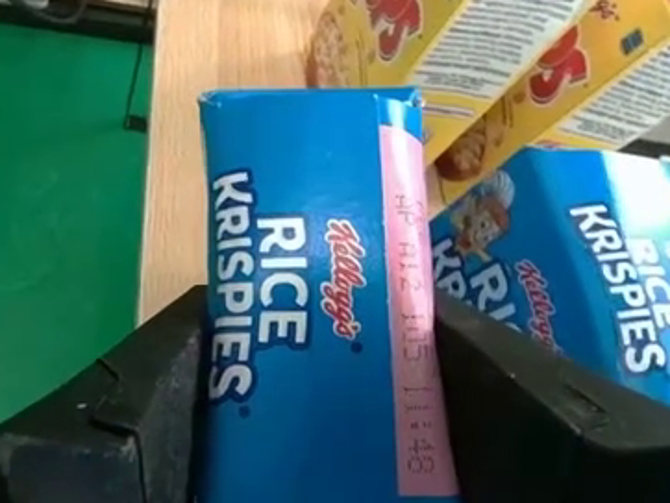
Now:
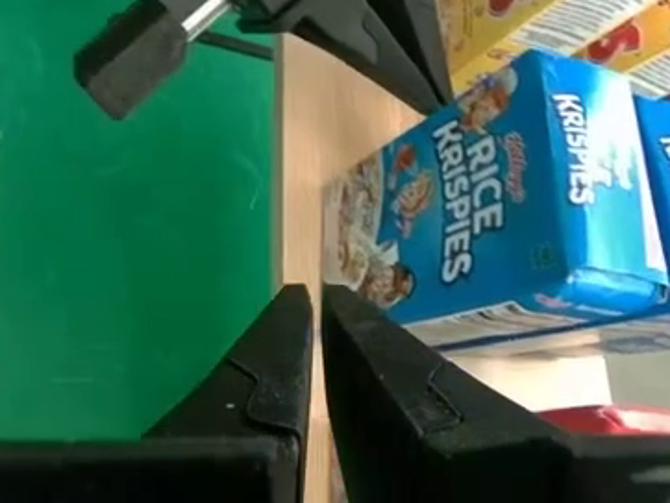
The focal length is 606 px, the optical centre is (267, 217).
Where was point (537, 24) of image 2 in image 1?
[434, 63]
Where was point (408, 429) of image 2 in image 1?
on the gripper
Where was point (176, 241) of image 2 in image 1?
hidden
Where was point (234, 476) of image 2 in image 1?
on the gripper
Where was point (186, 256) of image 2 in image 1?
hidden
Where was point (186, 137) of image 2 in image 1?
[113, 237]
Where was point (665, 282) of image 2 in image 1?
hidden
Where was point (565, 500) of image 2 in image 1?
on the gripper
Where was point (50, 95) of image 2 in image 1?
out of view
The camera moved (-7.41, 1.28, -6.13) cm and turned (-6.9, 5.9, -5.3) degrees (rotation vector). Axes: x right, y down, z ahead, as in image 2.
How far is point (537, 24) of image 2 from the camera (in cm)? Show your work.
In image 1: (434, 63)
Lens distortion: small
Corrected for the turn = (434, 63) rotated by (6.9, -5.9, 5.3) degrees = (390, 1)
Disparity in x = 390 - 537 = -147 px
Pixels from centre = 390 - 267 = 123 px
Depth = (focal length × move right - pixels from centre × move ahead) / disparity = (606 × (-7.41) - 123 × (-6.13)) / (-147) = (-4490.46 - (-753.99)) / (-147) = -3736.47 / (-147) = 25.4 cm
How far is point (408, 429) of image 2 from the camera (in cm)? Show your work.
In image 1: it moves with the camera, so can't triangulate
Depth ≈ 6.1 cm
